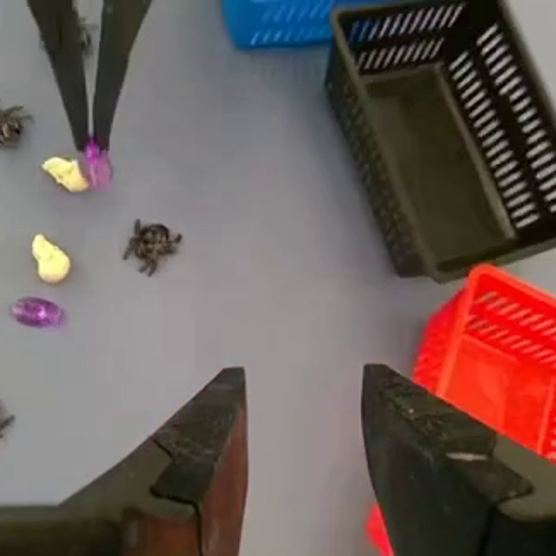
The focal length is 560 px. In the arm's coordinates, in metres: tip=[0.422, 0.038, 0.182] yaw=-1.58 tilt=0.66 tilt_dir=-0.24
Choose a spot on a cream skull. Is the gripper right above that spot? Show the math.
Cream skull: pixel (60, 171)
Where the gripper would land: (203, 442)
Error right in the image: about -0.079 m
Error up in the image: about 0.132 m
Image right, in the arm's axes = (cos(yaw), sin(yaw)) = (cos(-1.58), sin(-1.58)) = (-0.009, -1.000)
Image up, in the arm's axes = (-sin(yaw), cos(yaw)) = (1.000, -0.009)
Move = error right * image right + error up * image up = -0.079 * (-0.009, -1.000) + 0.132 * (1.000, -0.009) = (0.133, 0.078) m
New position = tip + move = (0.422, 0.038) + (0.133, 0.078) = (0.555, 0.116) m
Length of the move = sqrt(0.133^2 + 0.078^2) = 0.154 m
Lined up (within 0.02 m)? 0.154 >= 0.02, so no
